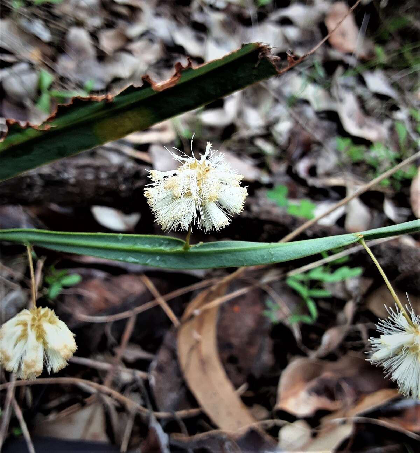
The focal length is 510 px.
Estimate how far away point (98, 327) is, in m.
0.205
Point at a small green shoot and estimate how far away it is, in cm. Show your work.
Pixel: (313, 290)
Endpoints: (270, 320), (361, 267)
Size in pixels = √((361 - 270)² + (320 - 267)²) = 105 px
Real size ≈ 4.3 cm
Distance from the camera = focal length · real size / size in pixels = 510 · 4.3 / 105 = 20.9 cm
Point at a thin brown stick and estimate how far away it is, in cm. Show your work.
Pixel: (146, 304)
Endpoints: (75, 317), (218, 279)
Size in pixels = √((218 - 75)² + (317 - 279)²) = 148 px
Real size ≈ 6.1 cm
Distance from the camera = focal length · real size / size in pixels = 510 · 6.1 / 148 = 21.0 cm
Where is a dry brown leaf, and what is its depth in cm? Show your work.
Pixel: (209, 365)
Endpoints: (191, 301), (228, 430)
Size in pixels = √((228 - 191)² + (430 - 301)²) = 134 px
Real size ≈ 5.3 cm
Distance from the camera = focal length · real size / size in pixels = 510 · 5.3 / 134 = 20.2 cm
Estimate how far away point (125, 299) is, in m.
0.210
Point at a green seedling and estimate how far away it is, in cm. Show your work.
Pixel: (290, 205)
Endpoints: (268, 190), (314, 215)
Size in pixels = √((314 - 268)² + (215 - 190)²) = 52 px
Real size ≈ 2.2 cm
Distance from the camera = focal length · real size / size in pixels = 510 · 2.2 / 52 = 21.6 cm
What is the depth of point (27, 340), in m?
0.150
